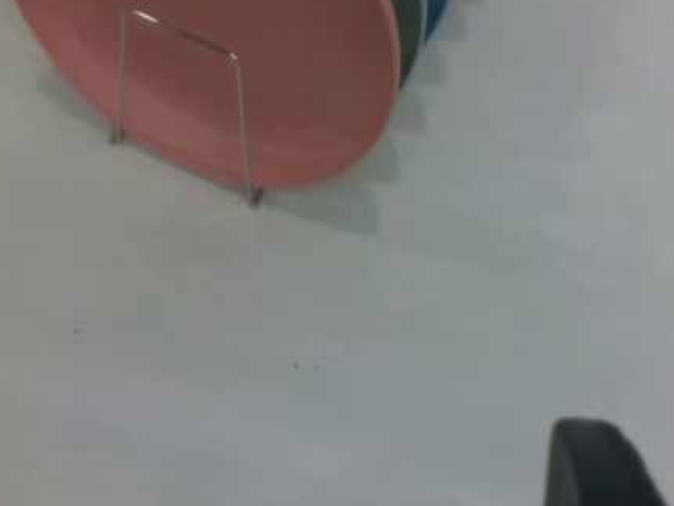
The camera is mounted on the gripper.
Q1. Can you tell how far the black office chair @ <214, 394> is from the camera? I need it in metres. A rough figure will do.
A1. I'd need a view that shows the black office chair, and this one doesn't.

Q2. Give a pixel on the rack, and its distance along the optical axis in metres.
A2. <185, 33>, 0.46 m

